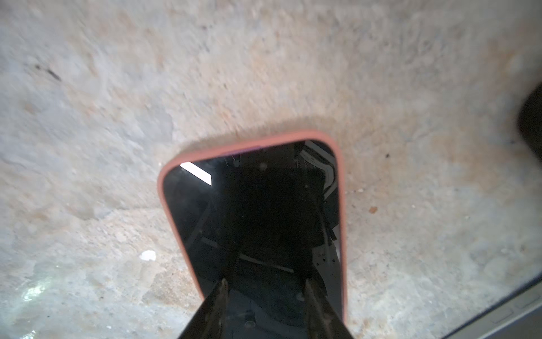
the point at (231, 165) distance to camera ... 0.084 m
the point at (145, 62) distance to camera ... 0.071 m
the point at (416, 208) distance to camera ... 0.091 m
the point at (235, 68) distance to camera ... 0.071 m
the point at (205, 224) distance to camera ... 0.095 m
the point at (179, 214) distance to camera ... 0.093 m
